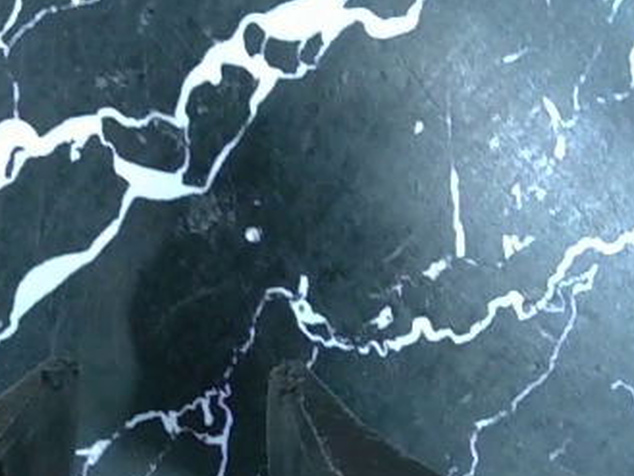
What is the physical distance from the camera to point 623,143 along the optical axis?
167 millimetres

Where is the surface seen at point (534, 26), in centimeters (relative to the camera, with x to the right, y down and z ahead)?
(4.0, -4.0, 16.6)

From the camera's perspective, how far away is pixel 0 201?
17.6 centimetres

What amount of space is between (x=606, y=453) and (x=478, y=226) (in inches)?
2.07

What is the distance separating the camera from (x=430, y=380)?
0.572 ft

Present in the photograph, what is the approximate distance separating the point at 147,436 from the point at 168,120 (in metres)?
0.07

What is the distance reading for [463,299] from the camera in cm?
17.2

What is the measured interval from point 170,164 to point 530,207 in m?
0.07

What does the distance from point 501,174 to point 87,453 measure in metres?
0.11

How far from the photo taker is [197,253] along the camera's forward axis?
0.17m

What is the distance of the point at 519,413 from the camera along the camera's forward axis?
174mm

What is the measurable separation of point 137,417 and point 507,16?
0.365ft

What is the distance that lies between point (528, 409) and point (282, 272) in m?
0.06

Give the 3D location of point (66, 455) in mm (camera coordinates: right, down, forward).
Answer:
(-40, 35, 127)

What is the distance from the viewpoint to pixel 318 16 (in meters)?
0.17

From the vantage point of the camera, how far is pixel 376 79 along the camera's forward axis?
0.17 meters

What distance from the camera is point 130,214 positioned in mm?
174

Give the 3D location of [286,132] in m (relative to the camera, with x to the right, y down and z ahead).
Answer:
(-0.007, -0.021, 0.170)
